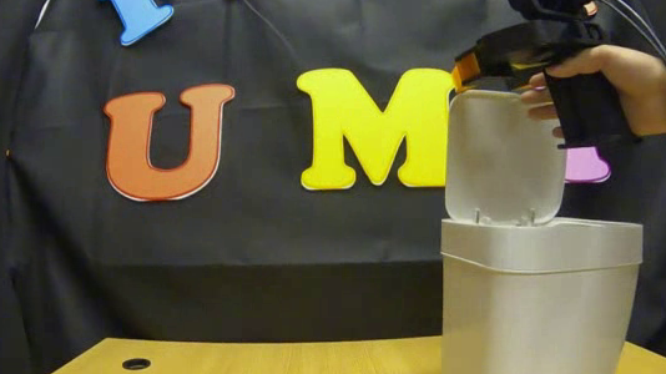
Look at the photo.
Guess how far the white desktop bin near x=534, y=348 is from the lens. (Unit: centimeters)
28.2
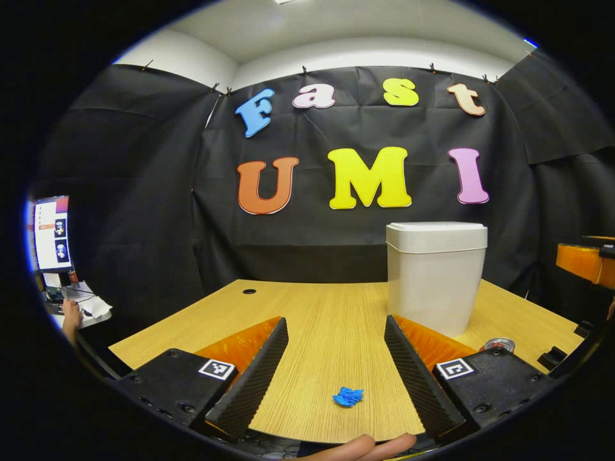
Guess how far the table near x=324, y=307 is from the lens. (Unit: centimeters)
55.5
